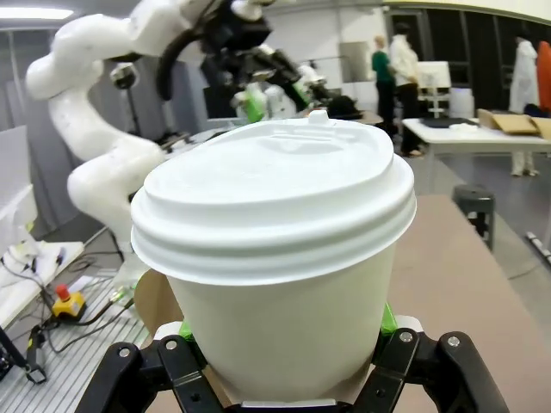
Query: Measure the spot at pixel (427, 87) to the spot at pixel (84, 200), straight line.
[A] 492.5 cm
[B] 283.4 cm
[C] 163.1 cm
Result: [A]
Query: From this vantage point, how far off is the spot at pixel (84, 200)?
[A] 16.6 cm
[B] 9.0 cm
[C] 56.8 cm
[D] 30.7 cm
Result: [C]
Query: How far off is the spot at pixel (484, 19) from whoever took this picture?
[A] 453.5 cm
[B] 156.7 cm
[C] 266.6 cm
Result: [A]
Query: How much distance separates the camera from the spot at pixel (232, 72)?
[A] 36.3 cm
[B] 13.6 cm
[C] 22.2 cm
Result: [A]
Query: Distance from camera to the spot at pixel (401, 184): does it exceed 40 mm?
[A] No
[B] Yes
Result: [B]
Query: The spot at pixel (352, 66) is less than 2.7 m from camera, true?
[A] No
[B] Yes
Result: [A]
